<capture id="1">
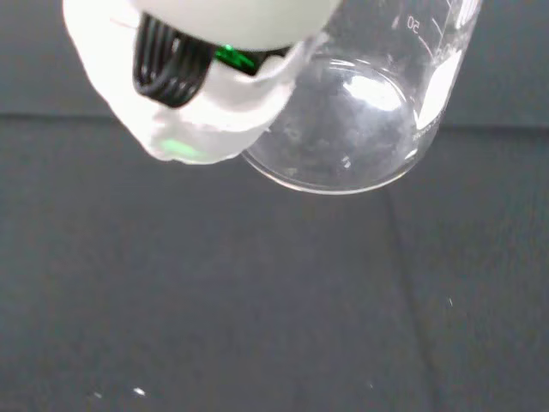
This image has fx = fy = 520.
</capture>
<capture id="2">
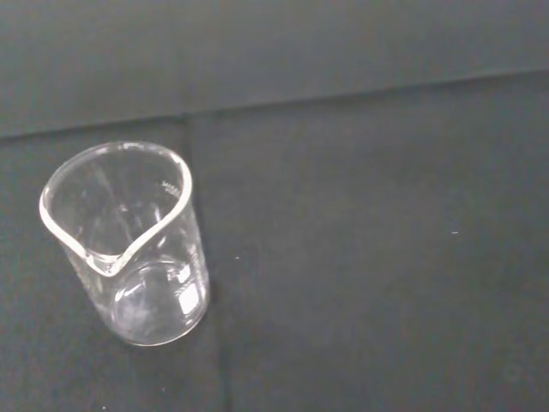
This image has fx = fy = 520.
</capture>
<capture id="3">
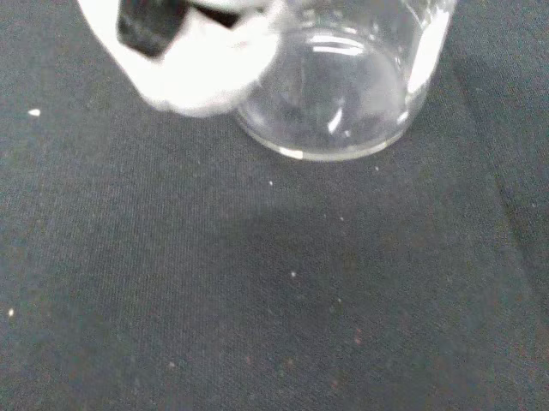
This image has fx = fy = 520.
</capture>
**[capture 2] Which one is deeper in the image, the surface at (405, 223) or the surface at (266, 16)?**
the surface at (266, 16)

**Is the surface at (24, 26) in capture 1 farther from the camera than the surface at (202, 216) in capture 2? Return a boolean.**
true

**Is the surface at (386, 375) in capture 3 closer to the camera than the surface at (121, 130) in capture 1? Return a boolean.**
true

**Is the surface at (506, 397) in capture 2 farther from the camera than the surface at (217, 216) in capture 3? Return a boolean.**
true

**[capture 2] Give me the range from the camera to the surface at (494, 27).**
530 millimetres

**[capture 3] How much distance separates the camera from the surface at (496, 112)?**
180 millimetres

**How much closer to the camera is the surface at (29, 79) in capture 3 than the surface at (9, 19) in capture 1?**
287 millimetres

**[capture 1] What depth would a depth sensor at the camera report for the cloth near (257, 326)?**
260 millimetres

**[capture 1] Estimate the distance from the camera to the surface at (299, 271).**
285 millimetres

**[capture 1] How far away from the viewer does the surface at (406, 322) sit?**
265 millimetres

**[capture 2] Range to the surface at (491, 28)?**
528 millimetres

